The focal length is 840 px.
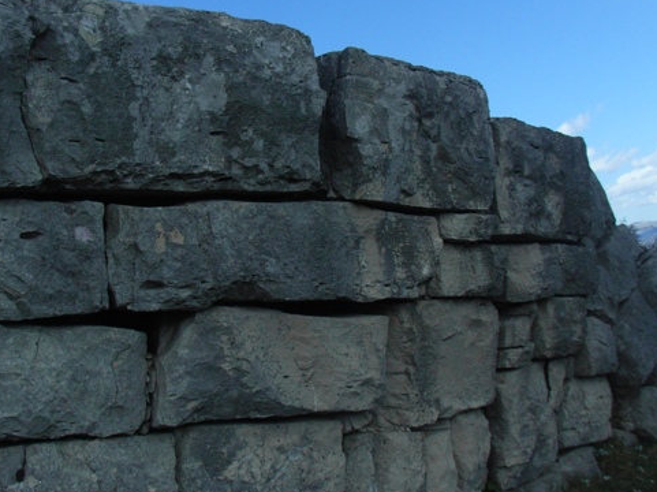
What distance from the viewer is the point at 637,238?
34.9 ft

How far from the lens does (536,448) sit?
7375 mm

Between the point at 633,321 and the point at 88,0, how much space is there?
6672 millimetres

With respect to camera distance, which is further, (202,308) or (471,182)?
(471,182)

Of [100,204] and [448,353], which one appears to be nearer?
[100,204]

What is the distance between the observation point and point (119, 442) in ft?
15.4

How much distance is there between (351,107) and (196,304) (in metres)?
1.72

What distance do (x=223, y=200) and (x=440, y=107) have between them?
2.00 m

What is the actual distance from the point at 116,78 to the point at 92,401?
1.78 meters

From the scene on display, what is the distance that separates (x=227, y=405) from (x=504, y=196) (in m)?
3.14

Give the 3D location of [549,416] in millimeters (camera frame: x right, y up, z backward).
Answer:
(1947, -1503, -7629)

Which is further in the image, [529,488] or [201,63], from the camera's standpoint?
[529,488]

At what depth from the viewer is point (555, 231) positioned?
7.60 m

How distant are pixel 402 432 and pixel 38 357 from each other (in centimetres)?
267

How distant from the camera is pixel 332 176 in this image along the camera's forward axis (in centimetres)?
558

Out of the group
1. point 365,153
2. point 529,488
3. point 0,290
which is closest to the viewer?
point 0,290

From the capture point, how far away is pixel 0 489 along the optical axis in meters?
4.33

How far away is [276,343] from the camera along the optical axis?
5.14 m

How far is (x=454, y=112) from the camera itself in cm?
630

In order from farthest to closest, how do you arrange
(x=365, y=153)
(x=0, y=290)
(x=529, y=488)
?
(x=529, y=488) → (x=365, y=153) → (x=0, y=290)

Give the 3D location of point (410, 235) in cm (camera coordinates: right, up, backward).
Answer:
(56, 7, -587)

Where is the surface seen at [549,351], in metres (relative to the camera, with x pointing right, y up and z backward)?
(1.96, -0.94, -7.69)

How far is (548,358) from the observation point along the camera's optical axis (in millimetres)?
7865
